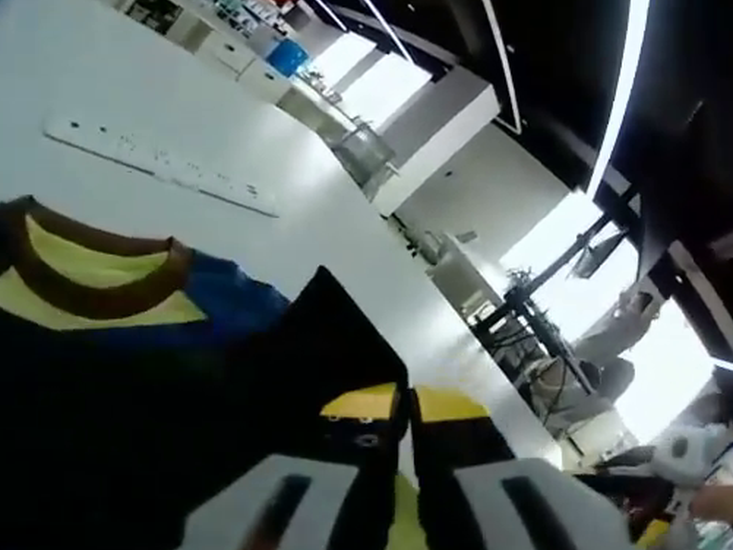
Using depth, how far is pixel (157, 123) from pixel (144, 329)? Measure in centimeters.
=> 27 cm
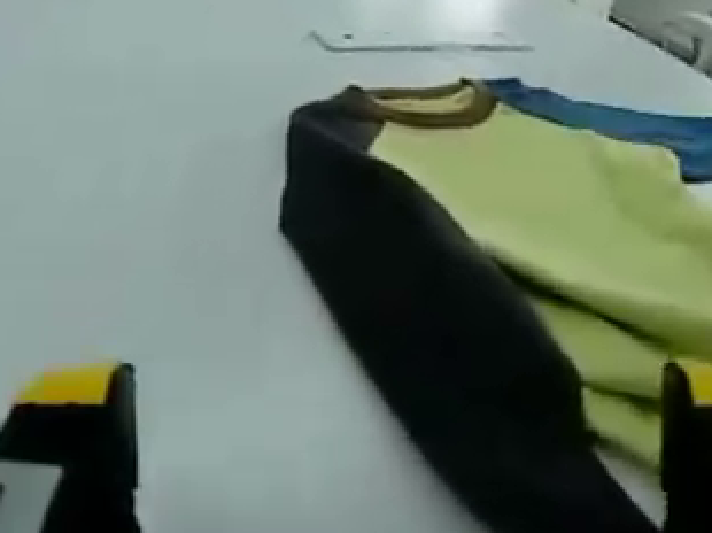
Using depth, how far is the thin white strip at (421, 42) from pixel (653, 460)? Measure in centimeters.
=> 46 cm
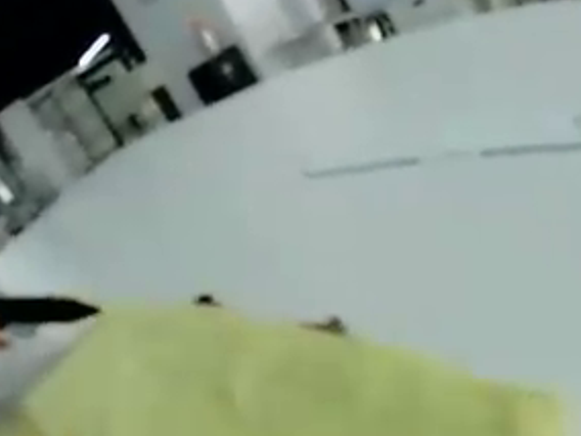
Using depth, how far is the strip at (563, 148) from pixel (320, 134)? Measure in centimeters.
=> 31 cm
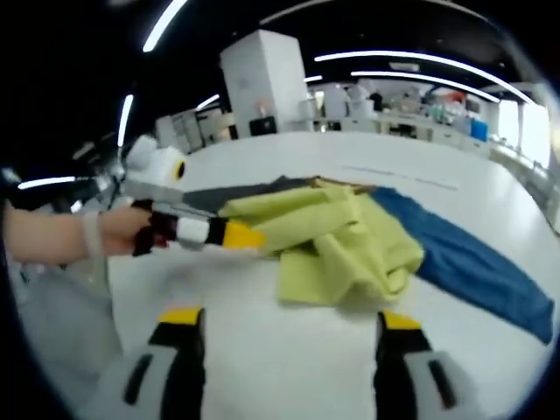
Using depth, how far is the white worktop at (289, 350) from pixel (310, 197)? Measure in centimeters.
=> 20 cm
